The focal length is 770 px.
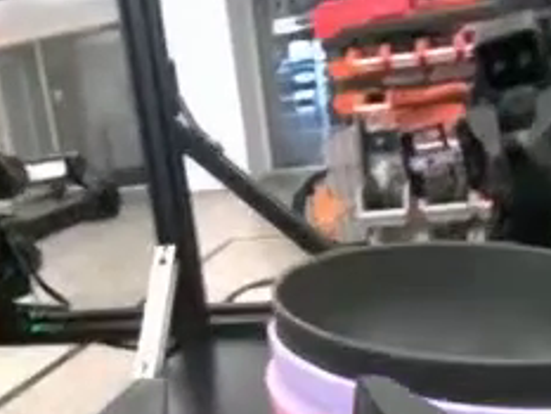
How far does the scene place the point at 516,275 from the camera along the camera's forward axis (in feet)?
1.184

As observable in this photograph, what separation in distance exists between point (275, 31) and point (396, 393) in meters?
4.995

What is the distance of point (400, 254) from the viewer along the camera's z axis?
1.207 ft

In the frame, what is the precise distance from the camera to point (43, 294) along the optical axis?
92.1cm

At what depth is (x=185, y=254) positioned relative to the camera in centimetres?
80.3

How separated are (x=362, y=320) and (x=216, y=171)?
0.440 metres

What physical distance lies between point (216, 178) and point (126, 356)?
23.5cm

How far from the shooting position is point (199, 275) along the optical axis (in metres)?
0.815

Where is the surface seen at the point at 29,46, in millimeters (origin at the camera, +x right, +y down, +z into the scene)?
(-1592, -1031, 4877)

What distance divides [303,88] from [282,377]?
4776mm

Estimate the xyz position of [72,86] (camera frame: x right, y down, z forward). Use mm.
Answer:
(-1326, -775, 4914)

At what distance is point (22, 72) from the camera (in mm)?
4894

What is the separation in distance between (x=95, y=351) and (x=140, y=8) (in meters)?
0.384

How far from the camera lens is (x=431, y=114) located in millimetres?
2439

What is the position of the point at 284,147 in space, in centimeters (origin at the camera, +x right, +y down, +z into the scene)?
(4.0, -37.1, 505.5)

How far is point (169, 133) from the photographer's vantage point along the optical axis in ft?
2.561

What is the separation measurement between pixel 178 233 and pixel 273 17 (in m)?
4.344

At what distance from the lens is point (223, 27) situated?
4990 millimetres
